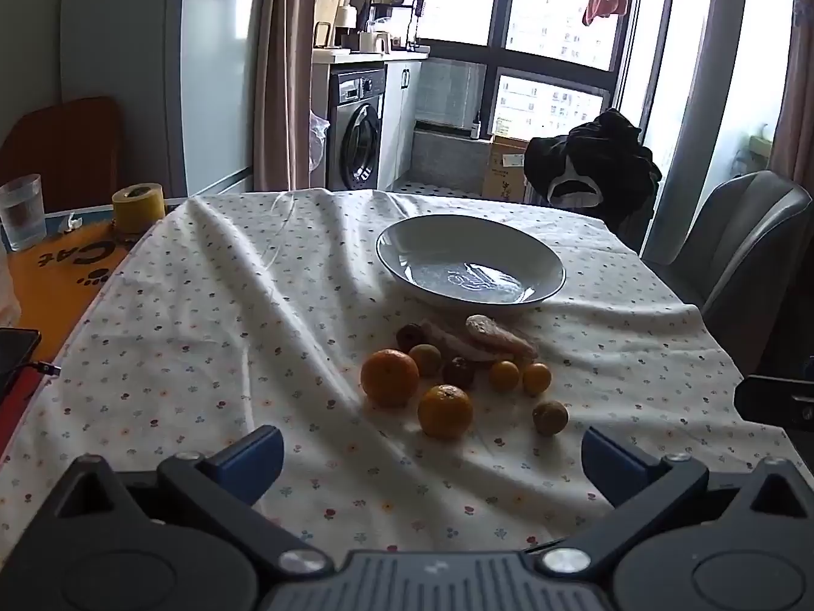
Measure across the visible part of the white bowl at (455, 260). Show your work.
Actual span ≈ 20.7 cm
Edges: (376, 251), (564, 272)
Span in pixels = √((564 - 376)² + (272 - 251)²) = 189 px
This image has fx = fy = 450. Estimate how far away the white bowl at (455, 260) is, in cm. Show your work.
Distance from the camera = focal length · actual span / span in pixels = 450 · 20.7 / 189 = 49.3 cm
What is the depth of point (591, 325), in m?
0.469
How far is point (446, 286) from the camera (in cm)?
48.3
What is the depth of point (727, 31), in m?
0.961
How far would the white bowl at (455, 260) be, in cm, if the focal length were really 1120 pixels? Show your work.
Distance from the camera = focal length · actual span / span in pixels = 1120 · 20.7 / 189 = 122.7 cm
